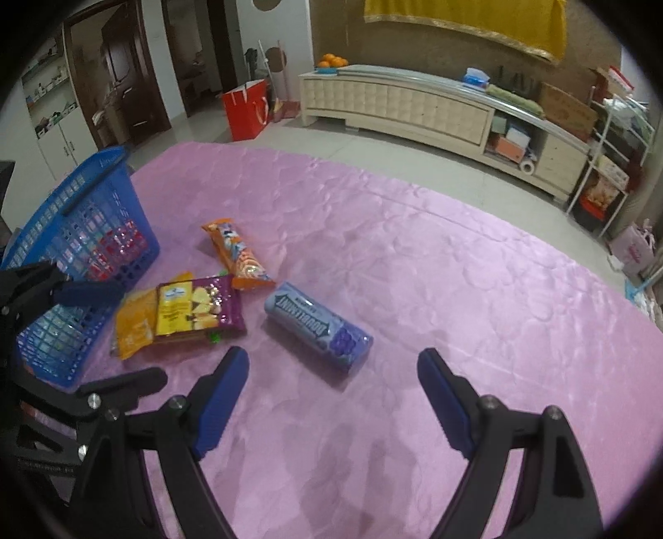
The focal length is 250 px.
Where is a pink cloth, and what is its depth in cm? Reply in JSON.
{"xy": [456, 269], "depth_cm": 21.3}
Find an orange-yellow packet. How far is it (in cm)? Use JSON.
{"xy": [133, 327], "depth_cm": 16.5}
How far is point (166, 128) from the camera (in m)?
1.975
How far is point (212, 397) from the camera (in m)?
0.075
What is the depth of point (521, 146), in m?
0.897
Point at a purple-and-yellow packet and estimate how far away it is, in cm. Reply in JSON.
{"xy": [195, 309], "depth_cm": 17.5}
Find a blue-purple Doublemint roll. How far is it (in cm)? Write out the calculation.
Position in the image: (318, 327)
Opposite edges: (306, 344), (330, 309)
Span in the image = √((330 - 306)² + (344 - 309)²) = 42 px
Physical span ≈ 2.9 cm
Depth = focal length × physical span / span in the image = 250 × 2.9 / 42 = 17.3 cm
